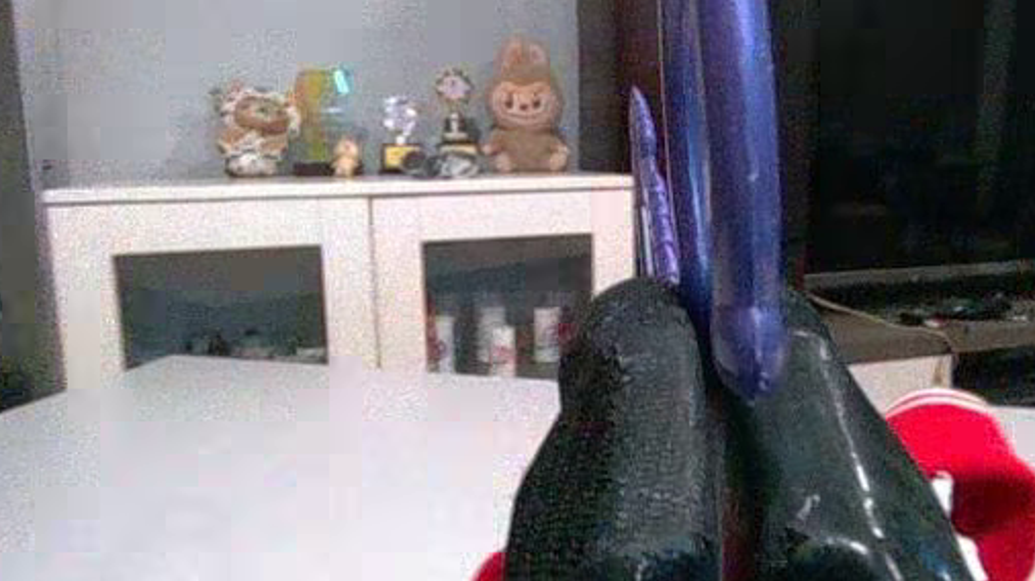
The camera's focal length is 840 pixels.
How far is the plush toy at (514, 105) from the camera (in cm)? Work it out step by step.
Actual size ≈ 11.9 cm
Edge pixels: (489, 105), (561, 105)
Size in pixels = 561 - 489 = 72 px
Depth = focal length * actual size / size in pixels = 840 * 11.9 / 72 = 138.8 cm
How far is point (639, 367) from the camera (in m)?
0.071
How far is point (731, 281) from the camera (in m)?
0.069
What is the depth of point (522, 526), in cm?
6.4
